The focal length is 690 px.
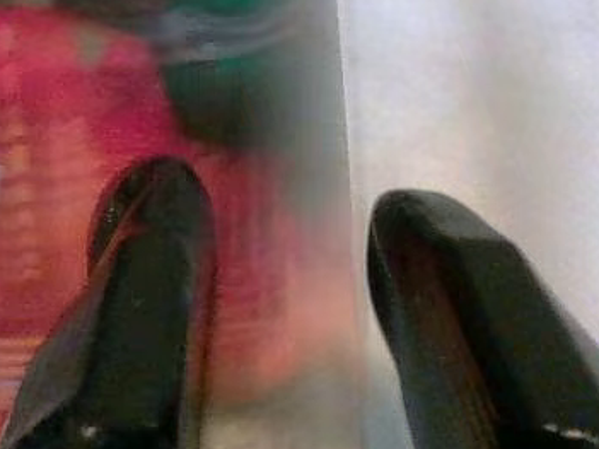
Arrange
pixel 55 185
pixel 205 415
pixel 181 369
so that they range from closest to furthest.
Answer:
1. pixel 181 369
2. pixel 205 415
3. pixel 55 185

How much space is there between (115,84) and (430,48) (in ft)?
0.30

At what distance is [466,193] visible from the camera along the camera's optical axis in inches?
6.09

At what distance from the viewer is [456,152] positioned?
0.533 feet

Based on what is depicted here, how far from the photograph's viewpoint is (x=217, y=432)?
93 millimetres

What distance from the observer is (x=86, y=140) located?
120 mm

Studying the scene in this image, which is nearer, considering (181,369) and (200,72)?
(181,369)

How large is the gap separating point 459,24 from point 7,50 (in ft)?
0.41

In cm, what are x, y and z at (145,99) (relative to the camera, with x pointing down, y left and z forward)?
(-2.4, 2.9, 12.9)

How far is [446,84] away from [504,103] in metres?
0.01

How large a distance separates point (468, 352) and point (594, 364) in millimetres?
11

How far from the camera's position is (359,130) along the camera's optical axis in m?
0.16

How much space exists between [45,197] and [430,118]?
9.5 centimetres

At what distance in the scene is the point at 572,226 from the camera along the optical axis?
0.505 feet

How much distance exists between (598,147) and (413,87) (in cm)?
4.5

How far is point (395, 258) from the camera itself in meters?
0.09

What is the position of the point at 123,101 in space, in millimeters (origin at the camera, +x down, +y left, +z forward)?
(-23, 33, 127)

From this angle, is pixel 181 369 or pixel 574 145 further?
pixel 574 145

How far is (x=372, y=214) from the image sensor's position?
0.10 m

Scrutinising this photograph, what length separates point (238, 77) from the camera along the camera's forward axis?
0.14 meters

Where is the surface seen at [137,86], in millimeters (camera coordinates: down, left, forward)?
(-27, 31, 130)

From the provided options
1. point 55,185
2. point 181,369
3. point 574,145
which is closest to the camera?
point 181,369

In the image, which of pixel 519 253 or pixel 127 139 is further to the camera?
pixel 127 139
